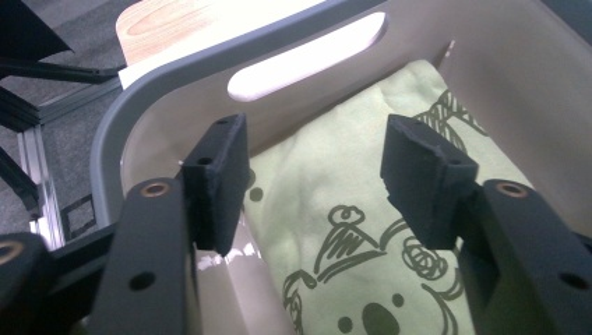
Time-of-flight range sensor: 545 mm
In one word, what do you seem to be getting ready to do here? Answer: Grasping
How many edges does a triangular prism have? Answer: A triangular prism has nine edges.
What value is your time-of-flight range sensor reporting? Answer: The time-of-flight range sensor is reporting 545 mm.
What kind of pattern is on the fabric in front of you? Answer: It has dark, sketchy line drawings of cartoon animal faces.
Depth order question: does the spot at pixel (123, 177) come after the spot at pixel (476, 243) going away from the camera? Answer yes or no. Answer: yes
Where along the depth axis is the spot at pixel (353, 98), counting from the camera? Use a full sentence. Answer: The z-distance from the camera to the spot at pixel (353, 98) is 0.164 meters.
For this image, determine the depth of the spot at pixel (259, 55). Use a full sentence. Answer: The distance from the camera to the spot at pixel (259, 55) is 0.129 meters.
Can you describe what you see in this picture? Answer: Two dark gripper fingers are held over a pale yellow-green cloth with cartoon animal drawings, lying in a grey plastic bin with a handle slot.
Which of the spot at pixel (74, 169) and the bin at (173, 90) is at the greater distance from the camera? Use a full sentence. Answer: Of the spot at pixel (74, 169) and the bin at (173, 90), the one with the larger depth is the spot at pixel (74, 169).
